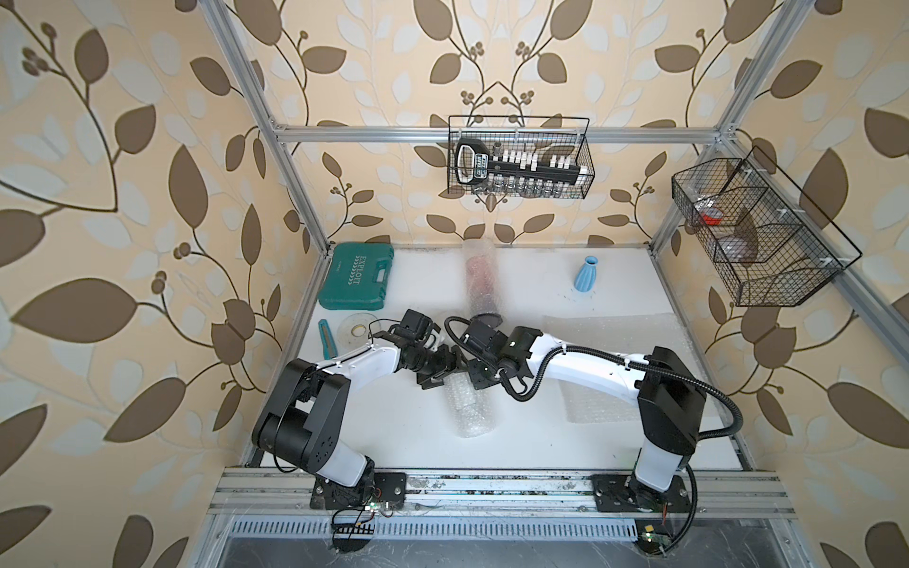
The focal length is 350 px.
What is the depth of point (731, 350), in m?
0.916
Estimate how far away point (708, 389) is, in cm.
42.4
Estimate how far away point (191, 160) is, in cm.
69.3
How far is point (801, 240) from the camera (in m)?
0.684
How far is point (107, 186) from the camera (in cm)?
53.7
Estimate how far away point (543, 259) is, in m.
1.211
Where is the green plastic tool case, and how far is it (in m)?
(356, 276), 1.083 m
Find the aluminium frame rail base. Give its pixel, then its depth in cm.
(447, 519), 72.6 cm
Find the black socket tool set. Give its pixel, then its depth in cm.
(513, 171), 84.6 cm
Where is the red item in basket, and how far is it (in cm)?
(704, 218), 82.7 cm
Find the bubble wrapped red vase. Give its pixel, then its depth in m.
(481, 260), 1.059 m
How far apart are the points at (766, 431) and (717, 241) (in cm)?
47.9
